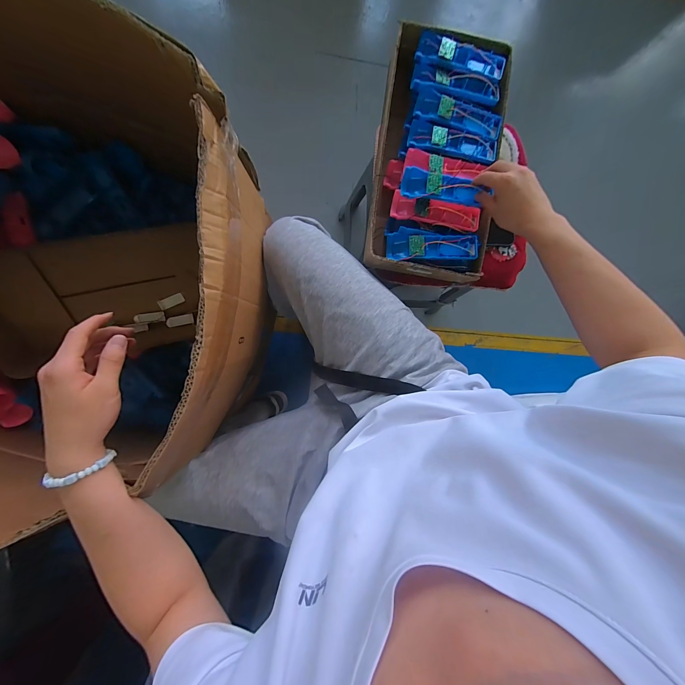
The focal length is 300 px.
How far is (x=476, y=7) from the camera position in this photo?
1316 millimetres

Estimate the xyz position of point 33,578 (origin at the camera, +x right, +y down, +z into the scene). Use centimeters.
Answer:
(-65.3, 49.9, 63.3)

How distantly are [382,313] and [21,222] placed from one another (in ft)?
2.376

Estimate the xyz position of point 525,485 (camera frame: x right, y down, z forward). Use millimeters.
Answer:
(121, 95, 198)

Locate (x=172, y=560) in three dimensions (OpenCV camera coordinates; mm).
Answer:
(-193, 248, 340)

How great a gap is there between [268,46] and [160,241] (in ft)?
3.924

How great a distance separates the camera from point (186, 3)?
107.9cm

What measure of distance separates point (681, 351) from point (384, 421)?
325 millimetres

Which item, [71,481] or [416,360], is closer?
[71,481]

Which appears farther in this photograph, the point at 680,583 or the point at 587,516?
the point at 587,516

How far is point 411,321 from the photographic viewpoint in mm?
495

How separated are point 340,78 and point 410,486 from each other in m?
1.400

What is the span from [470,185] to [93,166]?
2.333ft

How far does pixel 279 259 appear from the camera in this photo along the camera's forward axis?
0.509 m

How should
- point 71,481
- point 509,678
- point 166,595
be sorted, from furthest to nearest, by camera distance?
1. point 166,595
2. point 71,481
3. point 509,678

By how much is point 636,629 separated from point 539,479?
0.081 m

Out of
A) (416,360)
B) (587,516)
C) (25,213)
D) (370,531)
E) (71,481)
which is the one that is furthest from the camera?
(25,213)

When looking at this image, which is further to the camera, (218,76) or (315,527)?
(218,76)

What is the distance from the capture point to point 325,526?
1.006ft

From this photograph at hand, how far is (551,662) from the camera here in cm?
12.0

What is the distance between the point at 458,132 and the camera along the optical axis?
20.96 inches

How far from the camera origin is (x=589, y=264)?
371mm

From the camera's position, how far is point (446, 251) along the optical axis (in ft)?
1.748
